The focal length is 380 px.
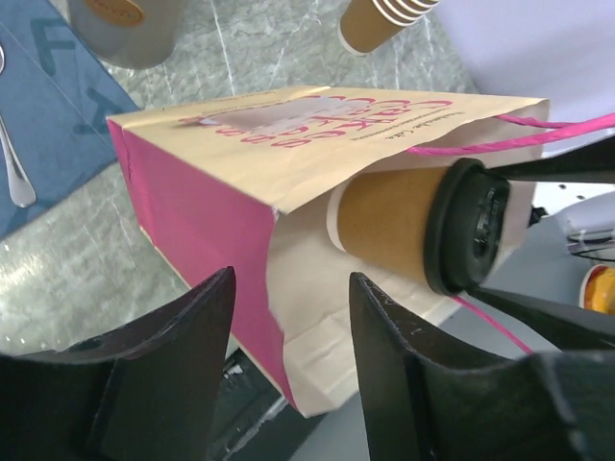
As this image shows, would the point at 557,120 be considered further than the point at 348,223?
Yes

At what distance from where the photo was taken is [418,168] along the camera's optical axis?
9.32 inches

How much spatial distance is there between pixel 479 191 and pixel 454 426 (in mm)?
184

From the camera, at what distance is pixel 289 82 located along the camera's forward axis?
1.610ft

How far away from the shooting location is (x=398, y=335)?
0.083m

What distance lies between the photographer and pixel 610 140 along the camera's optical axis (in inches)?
6.51

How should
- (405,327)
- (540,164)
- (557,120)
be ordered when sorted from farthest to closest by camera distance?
(557,120) → (540,164) → (405,327)

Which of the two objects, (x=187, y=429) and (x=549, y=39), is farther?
(x=549, y=39)

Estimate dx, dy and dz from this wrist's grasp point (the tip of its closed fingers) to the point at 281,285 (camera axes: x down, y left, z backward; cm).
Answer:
(2.1, 1.2, -12.6)

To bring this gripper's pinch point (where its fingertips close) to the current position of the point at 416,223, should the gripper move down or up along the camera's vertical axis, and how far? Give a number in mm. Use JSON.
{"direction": "up", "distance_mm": 23}

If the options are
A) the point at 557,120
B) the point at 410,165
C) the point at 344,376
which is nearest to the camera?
the point at 344,376

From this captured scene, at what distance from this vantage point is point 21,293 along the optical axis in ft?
1.053

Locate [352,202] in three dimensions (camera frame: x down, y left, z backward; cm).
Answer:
(-2.1, -3.2, -26.3)

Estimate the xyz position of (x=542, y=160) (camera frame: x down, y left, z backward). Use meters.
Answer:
(-0.038, -0.123, -0.195)

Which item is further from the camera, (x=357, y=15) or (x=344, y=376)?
(x=357, y=15)

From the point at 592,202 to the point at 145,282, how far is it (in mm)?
783

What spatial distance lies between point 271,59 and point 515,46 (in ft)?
1.494

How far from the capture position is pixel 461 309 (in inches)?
22.29

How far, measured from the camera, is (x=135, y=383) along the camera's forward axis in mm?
63

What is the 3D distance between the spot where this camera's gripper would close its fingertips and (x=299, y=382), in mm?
92

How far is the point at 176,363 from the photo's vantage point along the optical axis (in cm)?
8.2

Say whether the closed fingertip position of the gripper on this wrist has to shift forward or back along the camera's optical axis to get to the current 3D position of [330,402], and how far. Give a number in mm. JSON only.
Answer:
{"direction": "forward", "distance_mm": 53}

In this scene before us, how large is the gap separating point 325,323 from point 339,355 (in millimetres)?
32

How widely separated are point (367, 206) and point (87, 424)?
0.215 meters

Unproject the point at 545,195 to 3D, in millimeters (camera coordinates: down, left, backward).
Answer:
(-44, -279, -435)

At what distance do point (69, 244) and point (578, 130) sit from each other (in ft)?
1.278

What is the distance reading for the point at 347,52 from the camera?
549 mm
